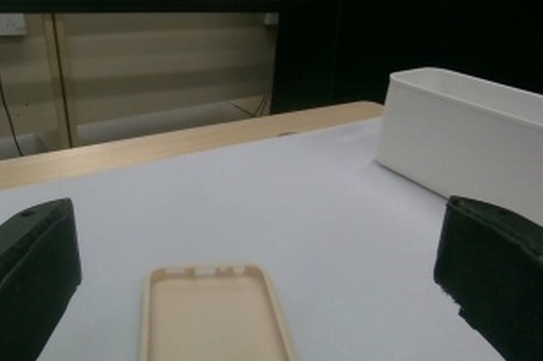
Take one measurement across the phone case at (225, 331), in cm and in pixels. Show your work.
Real span ≈ 8.3 cm
Opposite edges: (141, 331), (286, 331)
Span in the image = 286 - 141 = 145 px
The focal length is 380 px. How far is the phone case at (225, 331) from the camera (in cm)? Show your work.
Depth = focal length * real span / span in the image = 380 * 8.3 / 145 = 21.8 cm
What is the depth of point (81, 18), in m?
1.292
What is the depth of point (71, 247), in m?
0.090
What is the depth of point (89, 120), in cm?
147.9
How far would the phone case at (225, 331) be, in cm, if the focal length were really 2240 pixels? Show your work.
Depth = focal length * real span / span in the image = 2240 * 8.3 / 145 = 128.2 cm
